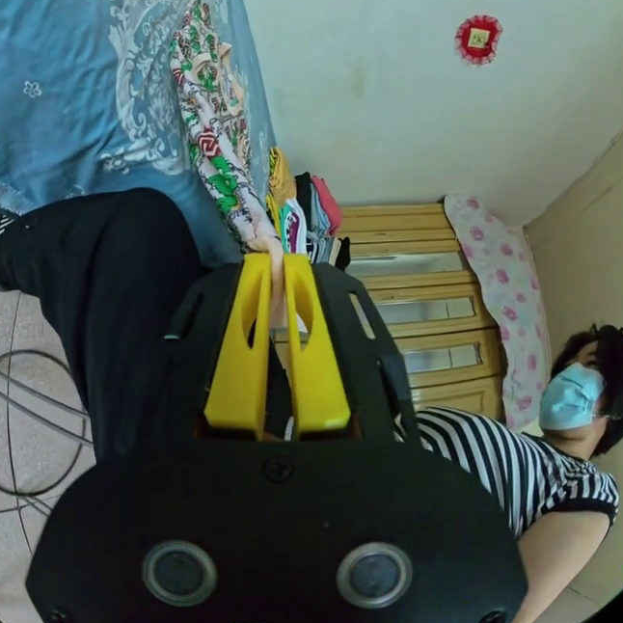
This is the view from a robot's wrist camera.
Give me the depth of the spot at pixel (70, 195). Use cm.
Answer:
It's 33.2 centimetres away.
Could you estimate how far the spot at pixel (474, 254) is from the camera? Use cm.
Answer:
The camera is 215.6 centimetres from the spot at pixel (474, 254).
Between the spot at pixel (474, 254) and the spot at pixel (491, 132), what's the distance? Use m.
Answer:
Looks like 1.041 metres.
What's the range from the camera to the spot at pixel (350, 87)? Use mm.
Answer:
Its depth is about 1156 millimetres.
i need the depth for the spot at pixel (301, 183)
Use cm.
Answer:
About 171.7 centimetres from the camera.
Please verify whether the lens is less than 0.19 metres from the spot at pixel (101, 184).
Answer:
no
